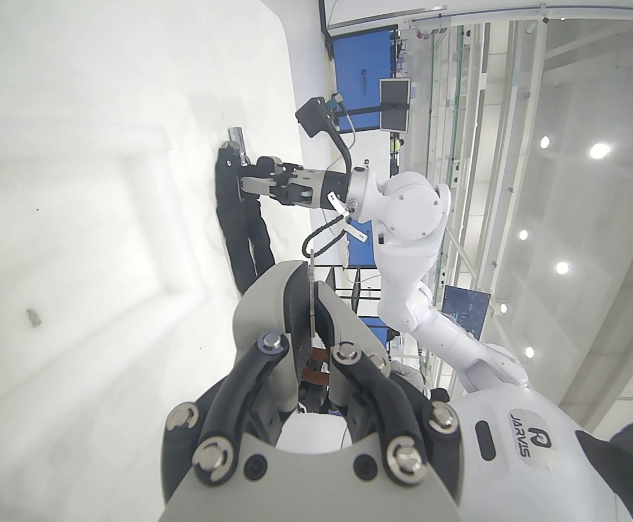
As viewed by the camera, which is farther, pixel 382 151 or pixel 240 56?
pixel 382 151

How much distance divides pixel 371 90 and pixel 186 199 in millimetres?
4606

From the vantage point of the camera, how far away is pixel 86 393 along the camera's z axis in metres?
0.18

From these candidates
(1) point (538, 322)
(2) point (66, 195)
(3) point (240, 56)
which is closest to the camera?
(2) point (66, 195)

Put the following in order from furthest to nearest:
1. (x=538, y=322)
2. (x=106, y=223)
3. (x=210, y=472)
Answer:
1. (x=538, y=322)
2. (x=106, y=223)
3. (x=210, y=472)

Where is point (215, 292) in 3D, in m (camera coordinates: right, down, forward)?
(-0.139, 0.043, 0.353)

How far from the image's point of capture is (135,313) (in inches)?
8.69

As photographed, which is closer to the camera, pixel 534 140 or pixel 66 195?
pixel 66 195

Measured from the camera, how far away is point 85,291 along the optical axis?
0.17 m

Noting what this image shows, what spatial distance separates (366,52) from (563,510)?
4.93m

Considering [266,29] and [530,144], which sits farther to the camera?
[530,144]

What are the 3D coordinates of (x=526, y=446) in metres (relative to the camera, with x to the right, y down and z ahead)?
(0.317, 0.277, 0.357)

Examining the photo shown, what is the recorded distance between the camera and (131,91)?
0.23 m

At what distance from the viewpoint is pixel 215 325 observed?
35.0 centimetres

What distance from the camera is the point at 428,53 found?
4293 millimetres

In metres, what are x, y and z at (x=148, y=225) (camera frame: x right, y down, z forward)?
(-0.158, -0.033, 0.241)

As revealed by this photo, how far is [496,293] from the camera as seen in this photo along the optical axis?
481.4 centimetres

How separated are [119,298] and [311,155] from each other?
369.5 cm

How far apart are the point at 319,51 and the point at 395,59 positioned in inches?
44.18

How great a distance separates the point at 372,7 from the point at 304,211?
13.998ft

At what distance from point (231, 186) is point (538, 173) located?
517.5 cm

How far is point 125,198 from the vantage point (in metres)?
0.22

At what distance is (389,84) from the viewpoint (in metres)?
2.22
